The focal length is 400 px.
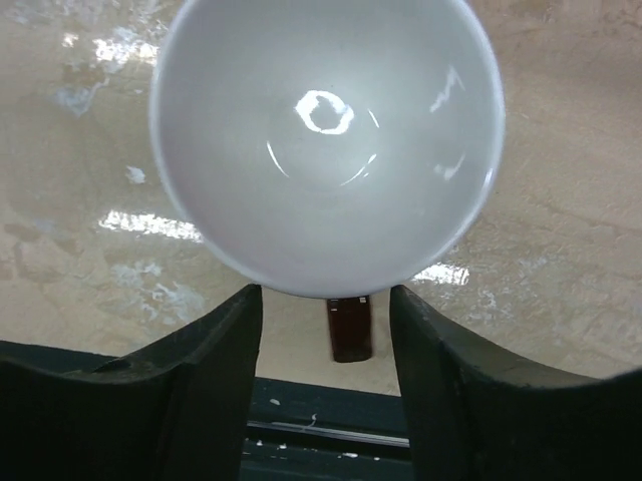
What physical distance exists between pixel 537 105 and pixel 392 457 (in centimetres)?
21.9

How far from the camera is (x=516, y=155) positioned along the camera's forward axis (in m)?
0.20

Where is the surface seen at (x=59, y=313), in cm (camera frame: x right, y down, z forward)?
(-15.5, 3.8, 22.5)

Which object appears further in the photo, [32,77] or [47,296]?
[47,296]

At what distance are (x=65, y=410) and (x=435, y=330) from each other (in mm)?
77

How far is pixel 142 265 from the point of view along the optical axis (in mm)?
218

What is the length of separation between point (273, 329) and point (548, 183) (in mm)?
170

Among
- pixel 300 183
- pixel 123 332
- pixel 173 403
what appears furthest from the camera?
pixel 123 332

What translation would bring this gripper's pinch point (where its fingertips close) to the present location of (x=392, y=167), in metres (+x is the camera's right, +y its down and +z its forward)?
(0.029, -0.052, 0.023)

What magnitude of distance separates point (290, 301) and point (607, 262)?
0.585 ft

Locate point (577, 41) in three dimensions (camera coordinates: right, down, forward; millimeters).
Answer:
(123, -102, 193)

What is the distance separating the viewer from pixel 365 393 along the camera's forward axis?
0.24 m

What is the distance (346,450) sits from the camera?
244 mm

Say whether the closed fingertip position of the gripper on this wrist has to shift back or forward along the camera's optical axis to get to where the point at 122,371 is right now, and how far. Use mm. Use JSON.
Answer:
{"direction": "back", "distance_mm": 80}

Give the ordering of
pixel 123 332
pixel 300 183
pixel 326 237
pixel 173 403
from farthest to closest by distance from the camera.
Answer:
pixel 123 332, pixel 300 183, pixel 326 237, pixel 173 403

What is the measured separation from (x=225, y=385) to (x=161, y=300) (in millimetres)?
142

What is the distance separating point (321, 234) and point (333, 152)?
4.5cm

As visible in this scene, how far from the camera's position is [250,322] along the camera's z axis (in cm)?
12.8

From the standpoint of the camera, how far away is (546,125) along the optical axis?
0.20 m

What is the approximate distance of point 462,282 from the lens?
0.22 meters

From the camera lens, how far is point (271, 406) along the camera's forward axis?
23.6 centimetres

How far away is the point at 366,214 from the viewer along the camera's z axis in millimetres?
168

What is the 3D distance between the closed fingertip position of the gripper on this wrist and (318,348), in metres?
0.09

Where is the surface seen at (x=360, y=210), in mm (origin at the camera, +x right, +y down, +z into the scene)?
(14, -15, 171)

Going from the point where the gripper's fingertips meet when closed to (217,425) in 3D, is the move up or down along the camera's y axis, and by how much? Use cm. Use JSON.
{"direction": "down", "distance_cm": 2.4}

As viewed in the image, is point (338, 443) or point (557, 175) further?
point (338, 443)

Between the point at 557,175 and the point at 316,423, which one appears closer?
the point at 557,175
